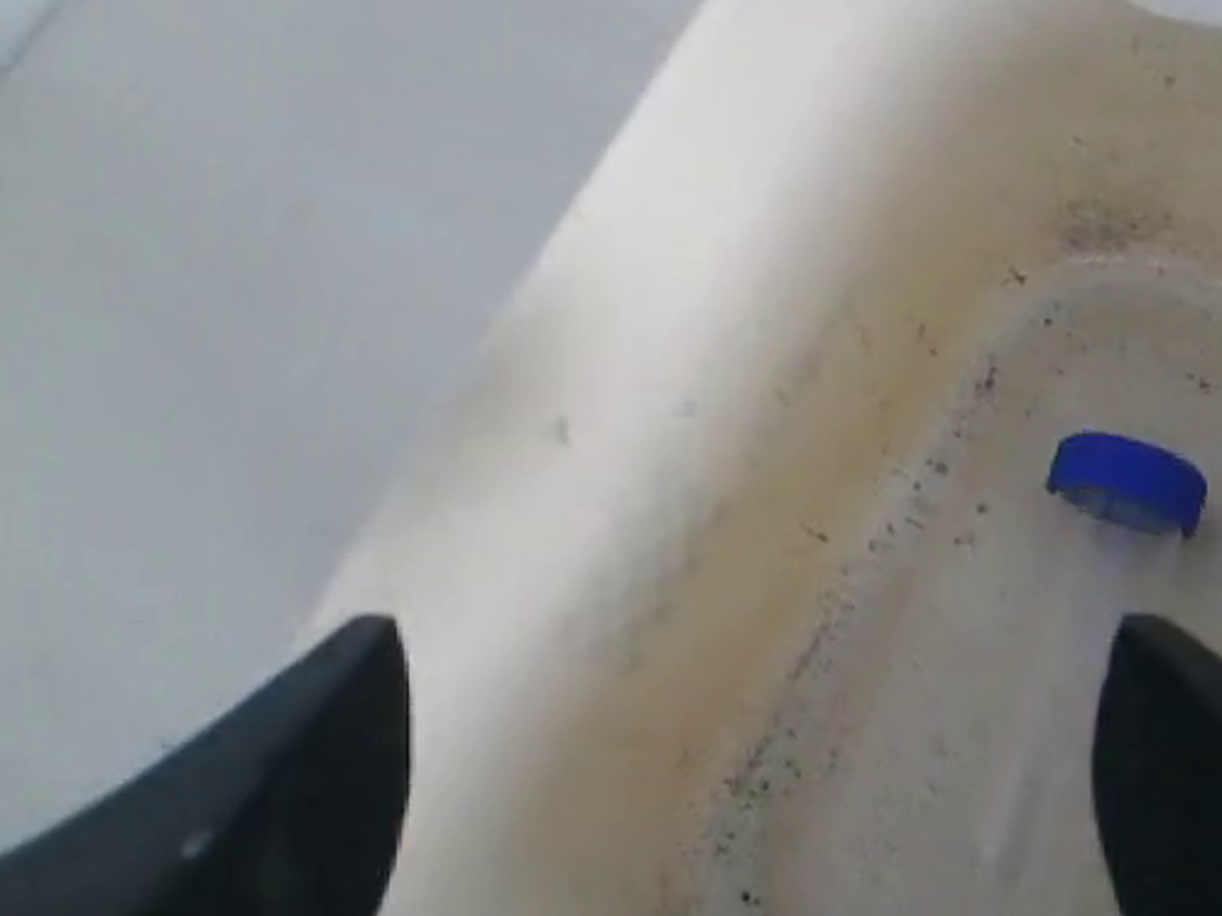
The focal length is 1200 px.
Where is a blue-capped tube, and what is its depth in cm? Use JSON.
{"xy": [1130, 481], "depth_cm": 28.9}
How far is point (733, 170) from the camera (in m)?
0.24
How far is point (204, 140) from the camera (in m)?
0.54
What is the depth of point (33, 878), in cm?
7.3
